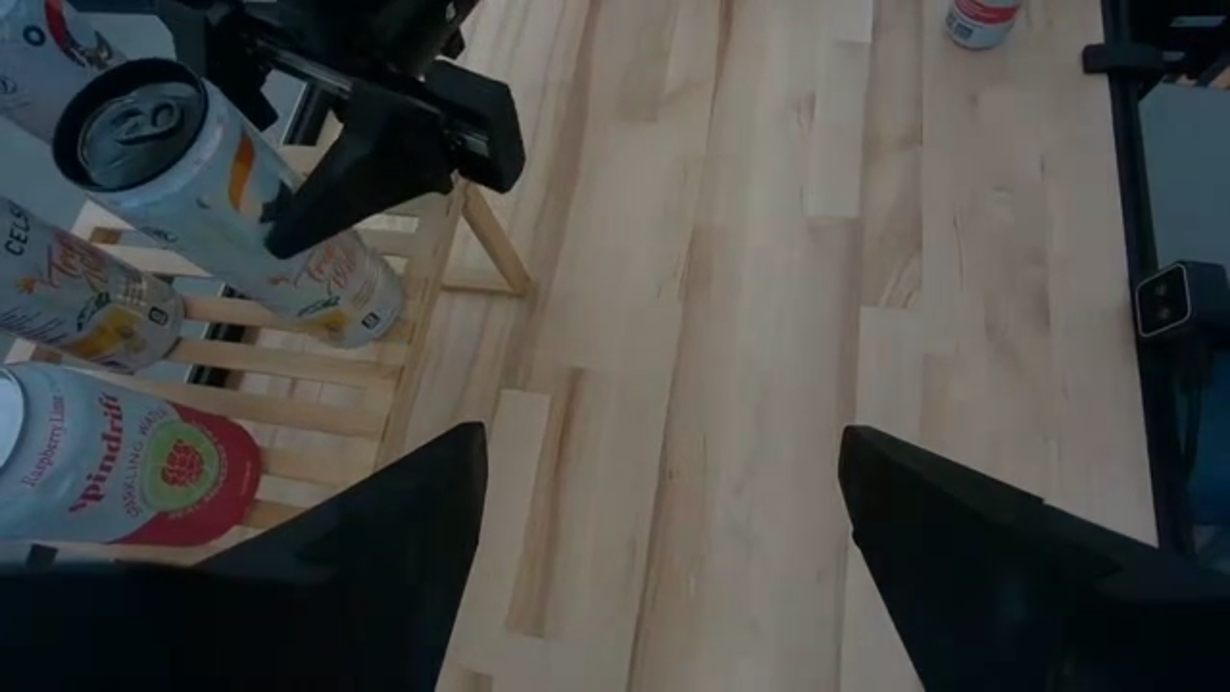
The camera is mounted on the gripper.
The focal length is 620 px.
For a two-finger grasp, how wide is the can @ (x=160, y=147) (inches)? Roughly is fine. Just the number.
2
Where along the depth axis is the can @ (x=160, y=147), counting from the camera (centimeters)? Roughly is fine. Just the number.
20
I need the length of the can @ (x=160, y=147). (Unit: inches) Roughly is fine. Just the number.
6
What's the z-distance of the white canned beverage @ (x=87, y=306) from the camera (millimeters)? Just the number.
304
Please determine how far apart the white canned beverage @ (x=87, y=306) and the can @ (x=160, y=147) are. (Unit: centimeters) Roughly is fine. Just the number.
16
